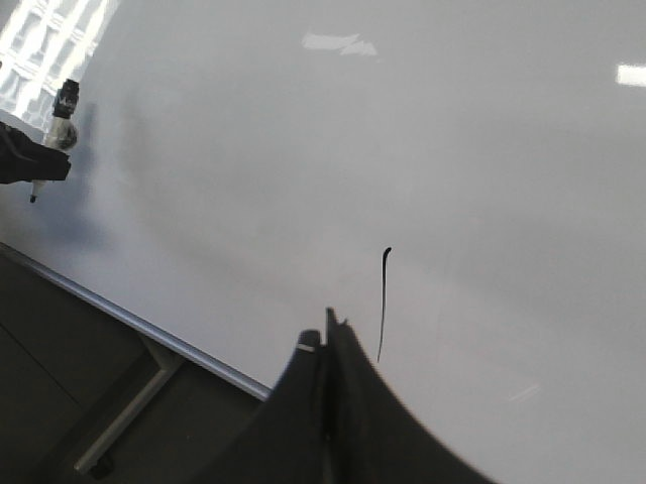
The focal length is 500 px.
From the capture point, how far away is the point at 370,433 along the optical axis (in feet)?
0.237

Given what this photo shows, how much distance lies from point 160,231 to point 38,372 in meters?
0.690

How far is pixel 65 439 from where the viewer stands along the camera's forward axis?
114.0cm

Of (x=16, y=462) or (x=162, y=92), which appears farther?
(x=16, y=462)

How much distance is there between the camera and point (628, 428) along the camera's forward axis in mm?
337

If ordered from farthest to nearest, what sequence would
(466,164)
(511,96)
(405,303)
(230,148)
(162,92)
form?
1. (162,92)
2. (230,148)
3. (405,303)
4. (466,164)
5. (511,96)

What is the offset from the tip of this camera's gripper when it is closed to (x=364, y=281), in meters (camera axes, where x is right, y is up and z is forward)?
(0.035, -0.012, 0.308)

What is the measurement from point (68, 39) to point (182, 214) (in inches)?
9.76

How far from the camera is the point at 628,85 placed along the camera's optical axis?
299 mm

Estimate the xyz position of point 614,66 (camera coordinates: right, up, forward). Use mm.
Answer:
(176, 99, 301)

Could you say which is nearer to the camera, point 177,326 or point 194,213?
point 194,213

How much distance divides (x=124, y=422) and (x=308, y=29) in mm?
1098

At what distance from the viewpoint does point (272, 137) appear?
44.7cm

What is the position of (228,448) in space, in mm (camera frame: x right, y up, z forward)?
(-13, -30, 69)

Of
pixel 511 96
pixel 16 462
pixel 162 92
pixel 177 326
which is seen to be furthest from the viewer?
pixel 16 462

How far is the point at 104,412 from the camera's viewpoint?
1.192m

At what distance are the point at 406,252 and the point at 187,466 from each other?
3.264 feet

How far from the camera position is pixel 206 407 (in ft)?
4.110

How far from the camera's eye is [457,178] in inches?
14.31

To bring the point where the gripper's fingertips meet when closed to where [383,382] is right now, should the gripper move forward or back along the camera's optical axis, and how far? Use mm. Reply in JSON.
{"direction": "back", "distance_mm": 27}

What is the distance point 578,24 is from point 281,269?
0.302m

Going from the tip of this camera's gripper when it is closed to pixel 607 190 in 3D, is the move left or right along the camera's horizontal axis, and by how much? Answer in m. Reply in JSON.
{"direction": "right", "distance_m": 0.177}

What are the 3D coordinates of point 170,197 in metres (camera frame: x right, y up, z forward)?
(-0.160, 0.036, 0.532)

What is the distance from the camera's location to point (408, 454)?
6.7cm

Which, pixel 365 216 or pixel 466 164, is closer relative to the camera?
pixel 466 164

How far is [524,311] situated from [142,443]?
1.121 m

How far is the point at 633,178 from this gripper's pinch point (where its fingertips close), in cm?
27.3
